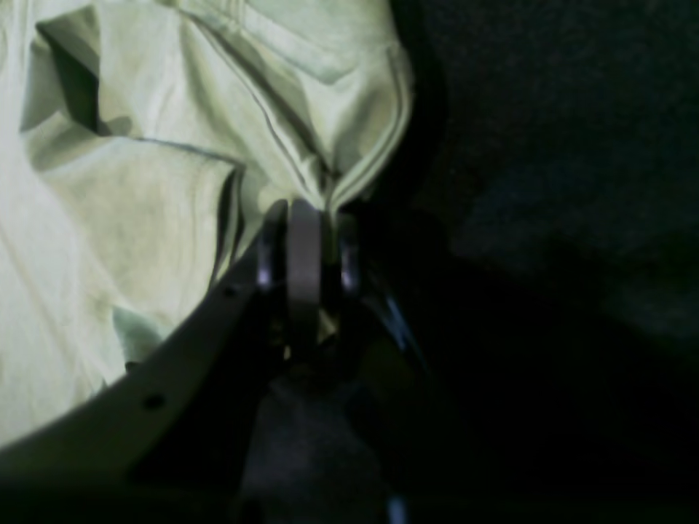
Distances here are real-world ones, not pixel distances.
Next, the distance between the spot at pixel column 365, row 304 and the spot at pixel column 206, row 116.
Just about 8.6 centimetres.
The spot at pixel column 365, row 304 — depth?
Looks like 8.7 centimetres.
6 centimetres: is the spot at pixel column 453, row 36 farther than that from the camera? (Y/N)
Y
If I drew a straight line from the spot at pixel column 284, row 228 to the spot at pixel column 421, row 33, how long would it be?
Somewhere around 5.8 centimetres.
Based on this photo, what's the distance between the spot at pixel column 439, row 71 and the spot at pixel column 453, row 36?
0.8 centimetres
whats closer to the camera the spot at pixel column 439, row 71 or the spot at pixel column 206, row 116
Closer: the spot at pixel column 439, row 71
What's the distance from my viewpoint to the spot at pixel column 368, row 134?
The camera is 9.9 centimetres from the spot at pixel column 368, row 134.
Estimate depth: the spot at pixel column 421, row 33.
The depth is 9.8 centimetres.
